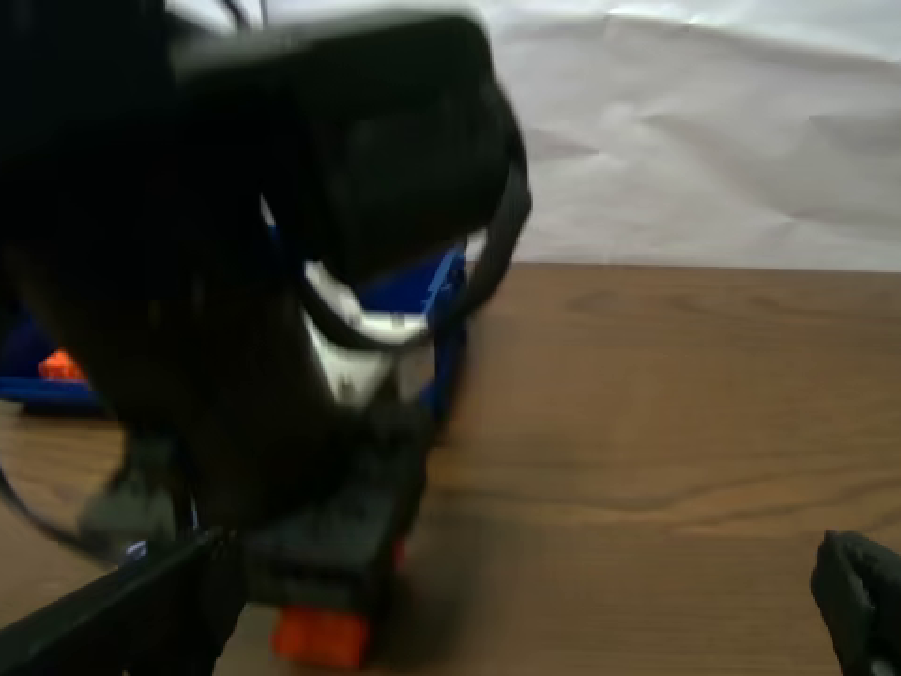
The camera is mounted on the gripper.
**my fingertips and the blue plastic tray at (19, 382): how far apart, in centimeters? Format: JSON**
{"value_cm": 42.4}

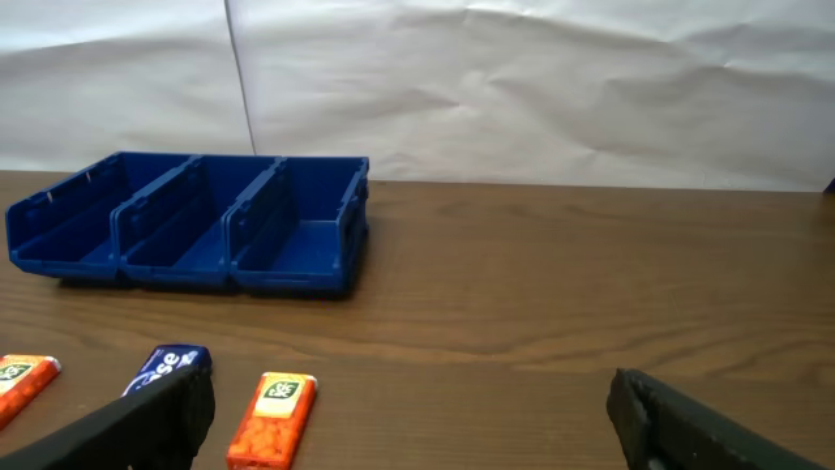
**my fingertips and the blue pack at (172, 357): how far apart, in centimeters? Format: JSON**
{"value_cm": 26.6}

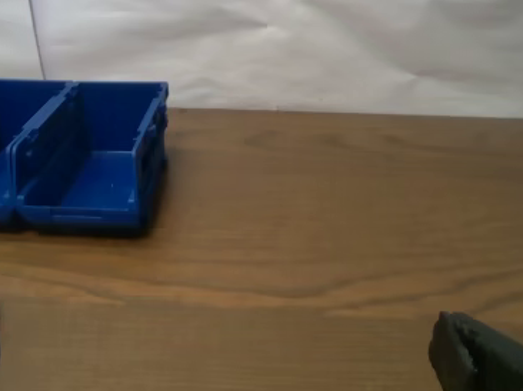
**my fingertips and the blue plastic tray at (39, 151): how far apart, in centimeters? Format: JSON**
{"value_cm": 32.1}

